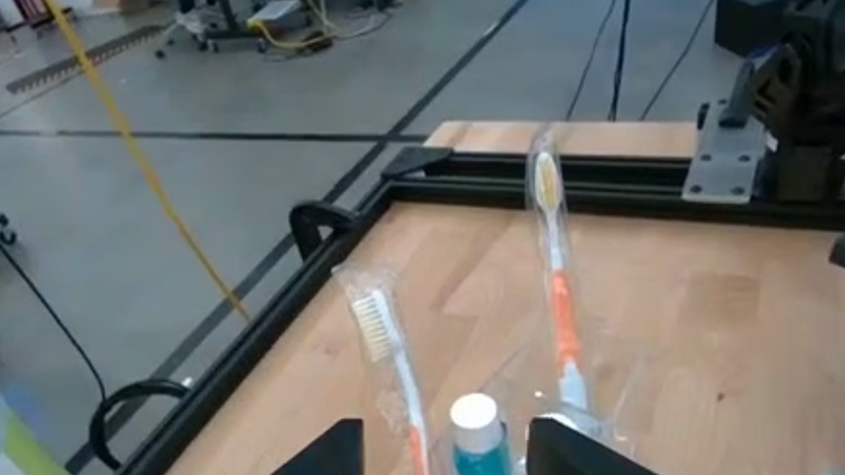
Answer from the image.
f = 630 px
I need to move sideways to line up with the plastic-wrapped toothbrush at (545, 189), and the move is 7.6 cm to the right.
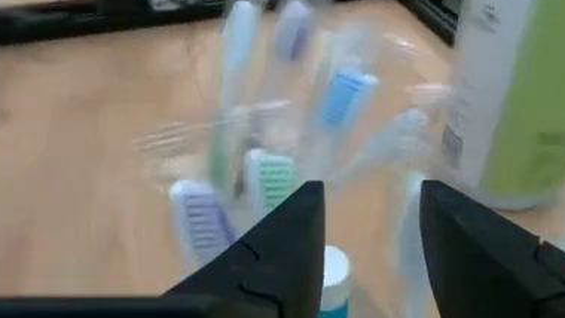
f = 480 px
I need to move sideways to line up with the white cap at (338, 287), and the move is 0.5 cm to the left.
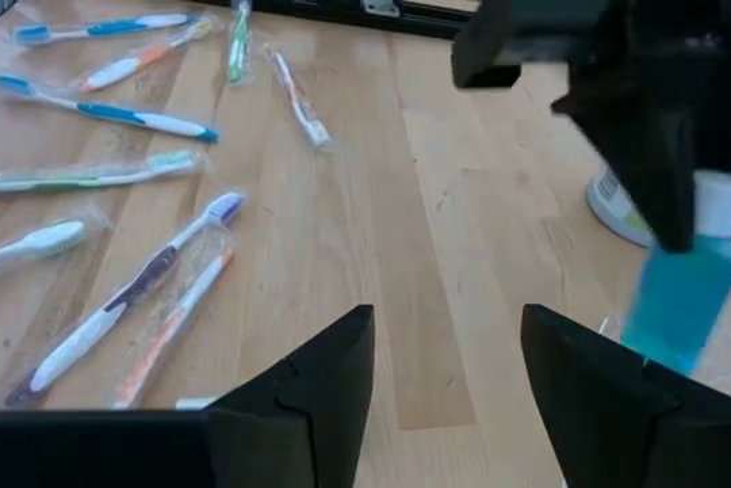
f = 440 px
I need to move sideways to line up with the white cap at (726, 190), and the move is 11.2 cm to the right.
